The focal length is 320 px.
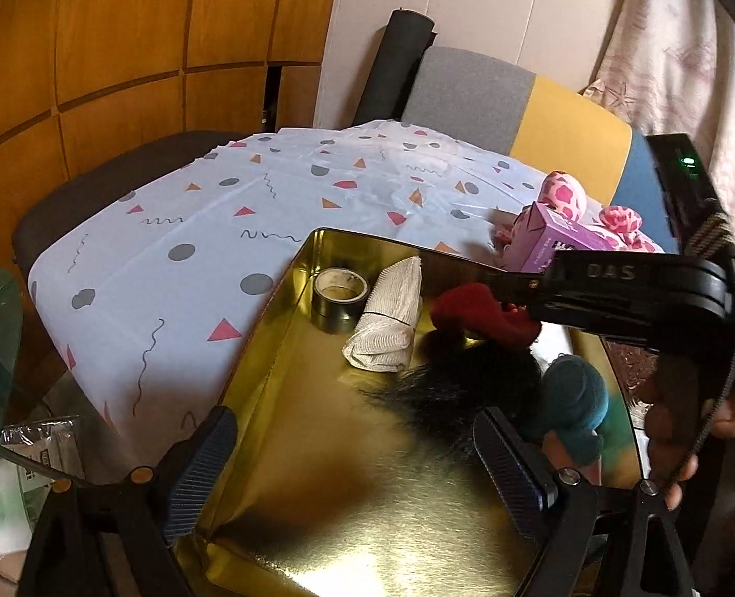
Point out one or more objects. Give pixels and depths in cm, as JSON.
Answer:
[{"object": "black hairpiece", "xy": [460, 387], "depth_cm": 19.9}, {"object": "blue plush", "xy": [573, 396], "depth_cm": 16.4}]

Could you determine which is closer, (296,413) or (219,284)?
(296,413)

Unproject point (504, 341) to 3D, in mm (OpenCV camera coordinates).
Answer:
(96, 29, 207)

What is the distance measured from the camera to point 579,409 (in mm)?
162

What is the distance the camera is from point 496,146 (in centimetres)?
87.3

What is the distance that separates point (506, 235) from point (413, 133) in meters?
0.531

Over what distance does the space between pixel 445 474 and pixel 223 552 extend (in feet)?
0.478

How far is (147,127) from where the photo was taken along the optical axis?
59.7cm

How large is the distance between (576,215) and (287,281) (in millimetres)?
378

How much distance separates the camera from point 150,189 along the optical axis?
0.393 metres

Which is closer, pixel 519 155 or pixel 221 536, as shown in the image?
pixel 221 536

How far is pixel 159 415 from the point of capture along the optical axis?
0.171m

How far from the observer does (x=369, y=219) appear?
398 millimetres

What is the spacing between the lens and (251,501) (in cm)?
14.6

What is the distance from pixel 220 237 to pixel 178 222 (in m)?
0.074

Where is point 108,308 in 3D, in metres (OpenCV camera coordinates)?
(-0.238, 0.005, 0.221)

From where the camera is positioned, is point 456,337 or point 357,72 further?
point 357,72

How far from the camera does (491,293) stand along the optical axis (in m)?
0.229
